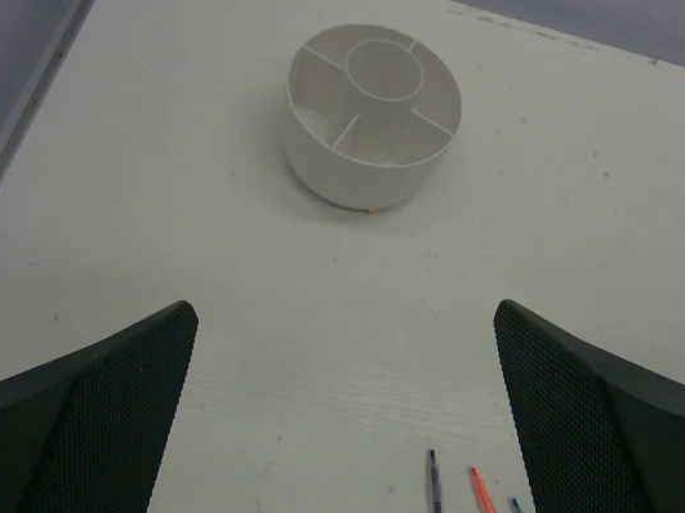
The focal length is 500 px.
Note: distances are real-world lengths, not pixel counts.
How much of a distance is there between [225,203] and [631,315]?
399 millimetres

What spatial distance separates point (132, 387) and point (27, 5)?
0.536 m

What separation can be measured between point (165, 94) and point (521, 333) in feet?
1.486

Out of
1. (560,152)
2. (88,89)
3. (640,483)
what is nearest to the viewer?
(640,483)

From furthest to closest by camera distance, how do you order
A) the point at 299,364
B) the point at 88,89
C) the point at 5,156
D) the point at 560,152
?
the point at 560,152
the point at 88,89
the point at 5,156
the point at 299,364

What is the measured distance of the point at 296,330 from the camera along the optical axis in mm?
415

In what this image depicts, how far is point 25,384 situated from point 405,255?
38.9 centimetres

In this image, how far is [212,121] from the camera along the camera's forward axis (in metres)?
0.481

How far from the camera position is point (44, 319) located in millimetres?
388

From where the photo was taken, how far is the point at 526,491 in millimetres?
393

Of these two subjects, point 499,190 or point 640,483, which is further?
point 499,190

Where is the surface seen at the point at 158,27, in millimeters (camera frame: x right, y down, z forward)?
(-187, -232, 513)

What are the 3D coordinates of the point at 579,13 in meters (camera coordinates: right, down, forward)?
(0.305, -0.313, 0.624)

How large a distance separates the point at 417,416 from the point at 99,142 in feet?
1.190

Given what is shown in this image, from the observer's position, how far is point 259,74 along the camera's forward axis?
0.512 m

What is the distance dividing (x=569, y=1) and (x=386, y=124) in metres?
0.396

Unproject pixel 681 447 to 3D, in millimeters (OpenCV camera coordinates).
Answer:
(46, 26, 65)

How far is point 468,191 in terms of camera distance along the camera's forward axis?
0.498m

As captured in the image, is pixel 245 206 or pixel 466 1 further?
pixel 466 1

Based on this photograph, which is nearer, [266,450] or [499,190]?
[266,450]

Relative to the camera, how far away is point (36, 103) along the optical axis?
465mm

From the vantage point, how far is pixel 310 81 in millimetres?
407

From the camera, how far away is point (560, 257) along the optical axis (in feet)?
1.593
